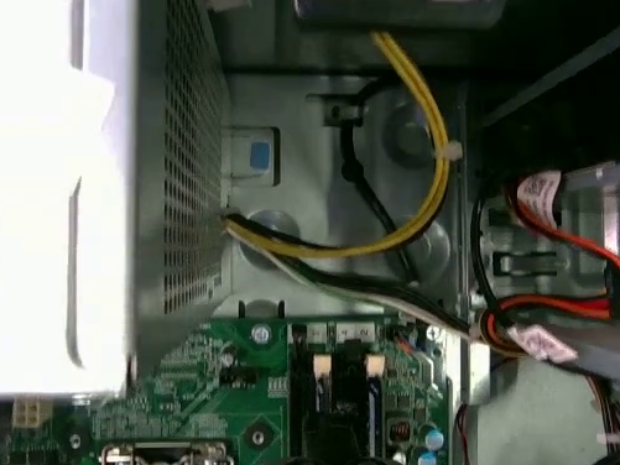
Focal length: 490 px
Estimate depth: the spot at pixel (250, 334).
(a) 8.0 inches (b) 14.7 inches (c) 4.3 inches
(a)
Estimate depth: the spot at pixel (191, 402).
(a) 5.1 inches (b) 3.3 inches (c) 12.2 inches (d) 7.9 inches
(d)
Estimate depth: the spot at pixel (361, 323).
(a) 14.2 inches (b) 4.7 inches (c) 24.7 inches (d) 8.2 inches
(d)
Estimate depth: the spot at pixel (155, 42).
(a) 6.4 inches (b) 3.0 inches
(b)
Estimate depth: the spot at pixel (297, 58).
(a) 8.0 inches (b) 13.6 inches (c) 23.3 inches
(a)
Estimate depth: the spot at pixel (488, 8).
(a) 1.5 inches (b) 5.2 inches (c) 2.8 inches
(c)
